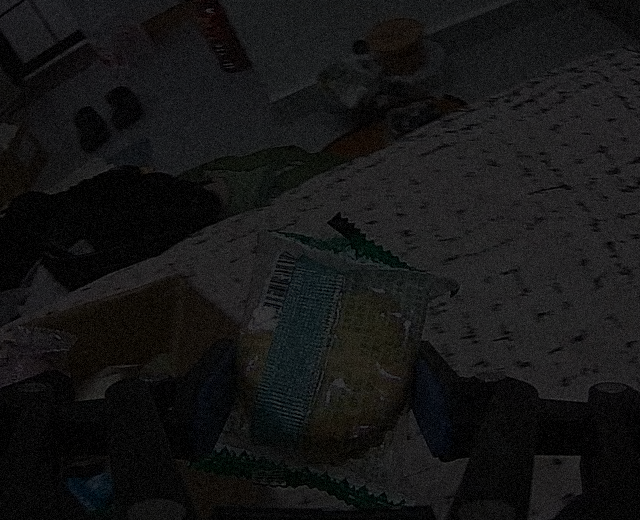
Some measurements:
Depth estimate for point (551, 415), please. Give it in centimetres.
~8.8 cm

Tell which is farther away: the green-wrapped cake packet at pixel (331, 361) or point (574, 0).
point (574, 0)

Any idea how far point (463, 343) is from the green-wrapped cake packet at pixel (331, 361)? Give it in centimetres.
~22.0 cm

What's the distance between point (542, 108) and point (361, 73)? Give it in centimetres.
~86.6 cm

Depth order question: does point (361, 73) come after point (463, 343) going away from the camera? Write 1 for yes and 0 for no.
1

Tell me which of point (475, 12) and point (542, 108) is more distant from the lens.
point (475, 12)

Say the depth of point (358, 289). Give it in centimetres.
~13.4 cm

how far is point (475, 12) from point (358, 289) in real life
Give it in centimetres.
~139.9 cm

